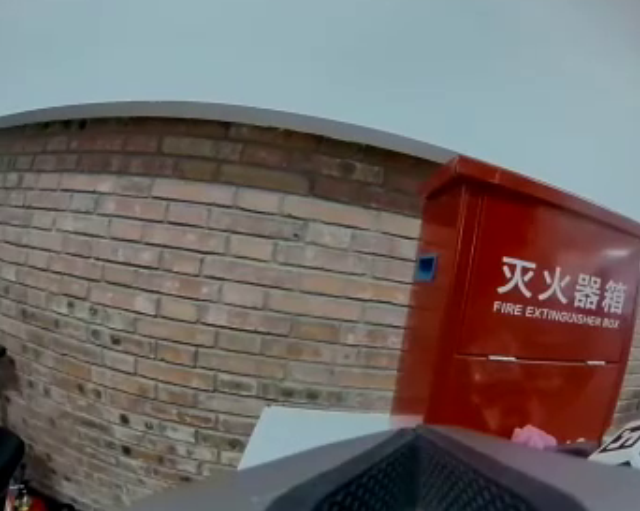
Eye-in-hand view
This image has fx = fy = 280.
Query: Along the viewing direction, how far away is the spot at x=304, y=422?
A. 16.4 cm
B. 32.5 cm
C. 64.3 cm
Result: C
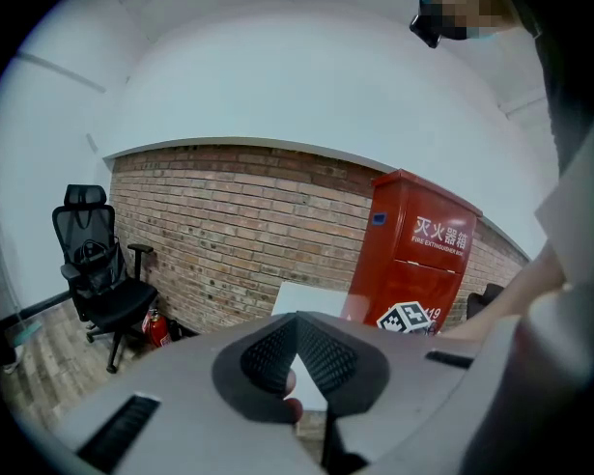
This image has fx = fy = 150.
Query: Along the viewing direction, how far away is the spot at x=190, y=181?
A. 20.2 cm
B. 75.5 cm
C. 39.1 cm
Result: B
